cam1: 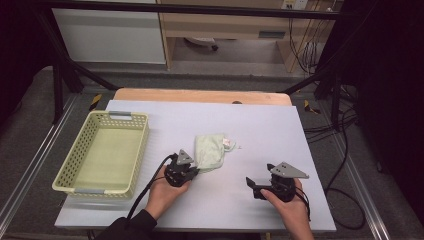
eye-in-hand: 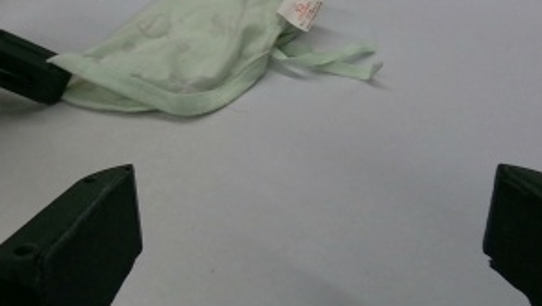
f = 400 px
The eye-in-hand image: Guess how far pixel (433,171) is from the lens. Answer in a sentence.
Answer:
The depth is 18.0 cm.
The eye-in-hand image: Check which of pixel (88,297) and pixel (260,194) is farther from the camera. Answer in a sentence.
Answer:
That's pixel (260,194).
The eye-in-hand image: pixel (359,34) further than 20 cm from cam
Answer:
yes
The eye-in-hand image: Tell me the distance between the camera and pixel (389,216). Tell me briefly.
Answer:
Somewhere near 16.6 cm.
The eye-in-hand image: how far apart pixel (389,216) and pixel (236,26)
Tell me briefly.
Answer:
approx 14.9 cm
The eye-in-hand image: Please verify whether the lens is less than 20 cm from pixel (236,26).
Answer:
no
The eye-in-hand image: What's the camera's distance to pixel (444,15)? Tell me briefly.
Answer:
Roughly 26.7 cm from the viewpoint.
